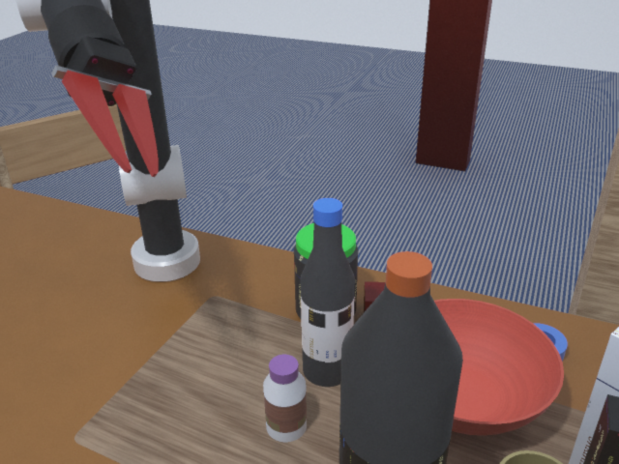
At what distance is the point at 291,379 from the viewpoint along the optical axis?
2.091 feet

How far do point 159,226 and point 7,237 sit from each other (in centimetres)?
31.3

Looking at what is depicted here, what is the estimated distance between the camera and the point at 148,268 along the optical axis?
902 mm

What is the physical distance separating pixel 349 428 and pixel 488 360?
1.126ft

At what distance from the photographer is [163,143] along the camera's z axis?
0.820 metres

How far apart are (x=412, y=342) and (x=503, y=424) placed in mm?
257

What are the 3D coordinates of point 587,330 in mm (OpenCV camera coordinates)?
(363, 128, 819)

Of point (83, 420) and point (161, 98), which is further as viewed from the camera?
point (161, 98)

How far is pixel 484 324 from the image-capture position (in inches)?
30.33

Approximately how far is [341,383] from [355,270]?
0.339 meters

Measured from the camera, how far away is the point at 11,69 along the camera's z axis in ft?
15.550

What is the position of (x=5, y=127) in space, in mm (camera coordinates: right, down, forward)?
(-802, -277, 1654)

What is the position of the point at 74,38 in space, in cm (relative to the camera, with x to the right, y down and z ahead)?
(-20.5, -17.0, 54.9)

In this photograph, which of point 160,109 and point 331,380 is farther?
point 160,109

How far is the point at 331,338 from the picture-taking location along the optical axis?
0.700 m

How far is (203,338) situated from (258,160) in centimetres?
261.8

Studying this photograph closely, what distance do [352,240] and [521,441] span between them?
0.976 ft

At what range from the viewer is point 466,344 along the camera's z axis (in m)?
0.773

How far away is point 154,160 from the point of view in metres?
0.526

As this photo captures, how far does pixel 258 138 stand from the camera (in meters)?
3.618
